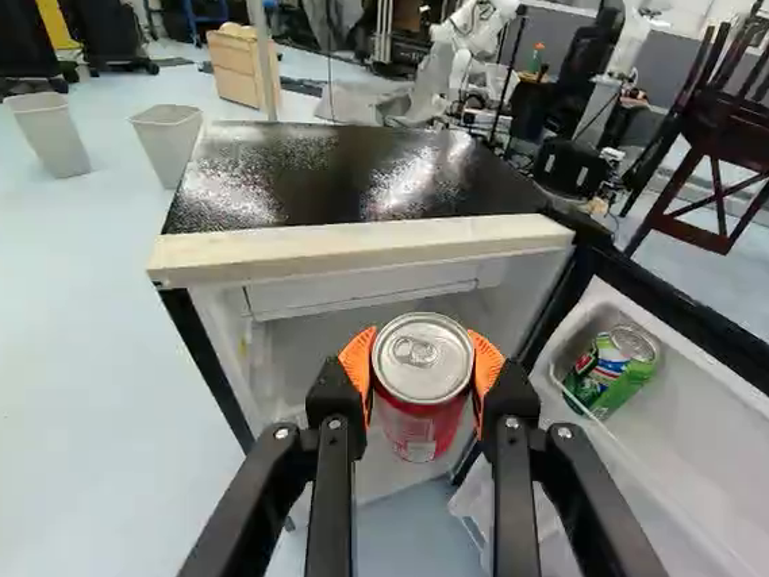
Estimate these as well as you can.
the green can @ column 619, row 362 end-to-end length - 10.6 cm
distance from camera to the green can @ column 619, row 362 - 33.9 cm
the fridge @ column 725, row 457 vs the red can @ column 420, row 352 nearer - the red can
